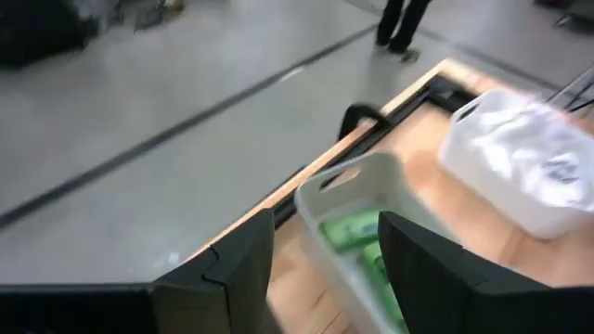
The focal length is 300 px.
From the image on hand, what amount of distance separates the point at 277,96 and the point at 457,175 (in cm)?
167.9

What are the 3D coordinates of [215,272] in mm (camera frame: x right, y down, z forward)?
(-17, 21, 62)

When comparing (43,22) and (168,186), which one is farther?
(43,22)

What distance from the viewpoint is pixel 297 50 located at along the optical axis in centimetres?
240.4

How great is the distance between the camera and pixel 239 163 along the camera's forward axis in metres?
1.586

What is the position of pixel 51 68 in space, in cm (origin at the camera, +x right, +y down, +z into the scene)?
(-170.4, -70.0, 204.1)

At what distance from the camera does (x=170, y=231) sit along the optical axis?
130.4 centimetres

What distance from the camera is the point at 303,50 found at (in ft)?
7.909

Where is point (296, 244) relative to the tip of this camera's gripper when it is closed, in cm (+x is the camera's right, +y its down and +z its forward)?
(-1.4, 7.1, 25.3)

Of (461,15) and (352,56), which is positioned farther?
(461,15)

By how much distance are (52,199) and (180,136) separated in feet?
2.147

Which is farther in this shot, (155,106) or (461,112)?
(155,106)

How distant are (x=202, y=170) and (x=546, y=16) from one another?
12.744 ft

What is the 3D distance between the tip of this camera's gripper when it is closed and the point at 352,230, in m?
0.252

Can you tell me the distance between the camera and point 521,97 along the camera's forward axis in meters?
0.420

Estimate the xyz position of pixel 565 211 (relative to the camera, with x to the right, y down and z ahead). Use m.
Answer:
(0.304, 0.048, 0.340)

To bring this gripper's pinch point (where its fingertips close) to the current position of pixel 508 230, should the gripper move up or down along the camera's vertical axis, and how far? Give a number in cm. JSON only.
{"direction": "down", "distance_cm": 6.0}

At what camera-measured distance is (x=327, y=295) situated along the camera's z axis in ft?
1.079

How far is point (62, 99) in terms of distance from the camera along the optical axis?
1.837 metres

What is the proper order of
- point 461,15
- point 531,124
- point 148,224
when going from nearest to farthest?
point 531,124
point 148,224
point 461,15

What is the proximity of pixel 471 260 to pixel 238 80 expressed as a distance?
217.3cm

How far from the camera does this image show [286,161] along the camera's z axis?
1.612m

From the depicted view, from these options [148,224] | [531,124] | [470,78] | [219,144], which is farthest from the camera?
[219,144]

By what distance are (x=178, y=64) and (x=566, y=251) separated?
233.8 centimetres

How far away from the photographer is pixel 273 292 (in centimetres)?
32.5

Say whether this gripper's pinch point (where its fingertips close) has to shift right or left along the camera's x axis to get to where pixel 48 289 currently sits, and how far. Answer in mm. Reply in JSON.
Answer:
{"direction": "left", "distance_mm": 40}

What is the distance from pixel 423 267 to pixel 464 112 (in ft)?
1.405
